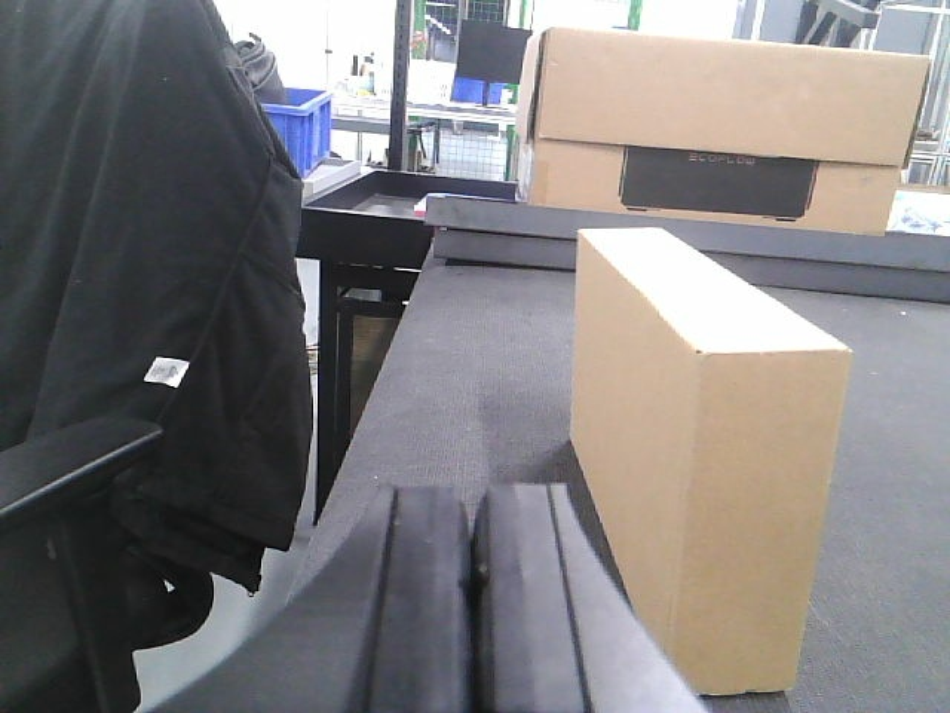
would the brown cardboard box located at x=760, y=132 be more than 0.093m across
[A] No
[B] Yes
[B] Yes
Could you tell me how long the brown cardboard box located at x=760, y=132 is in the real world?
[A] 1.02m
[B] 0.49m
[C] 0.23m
[B] 0.49m
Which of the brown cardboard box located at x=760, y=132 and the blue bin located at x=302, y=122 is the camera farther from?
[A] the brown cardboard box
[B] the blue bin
[B] the blue bin
